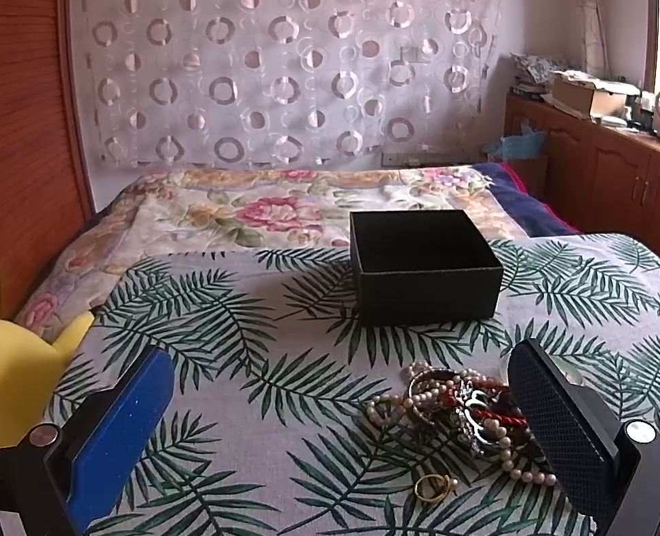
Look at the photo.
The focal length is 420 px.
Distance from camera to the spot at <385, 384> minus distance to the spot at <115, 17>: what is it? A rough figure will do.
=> -1.4 metres
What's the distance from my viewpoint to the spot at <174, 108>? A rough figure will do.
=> 2.0 metres
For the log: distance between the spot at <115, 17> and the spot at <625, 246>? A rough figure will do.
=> 2.3 metres
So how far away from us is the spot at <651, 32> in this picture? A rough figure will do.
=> 1.3 metres
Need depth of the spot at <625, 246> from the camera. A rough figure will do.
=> 0.5 metres
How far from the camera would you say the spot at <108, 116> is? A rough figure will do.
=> 1.9 metres
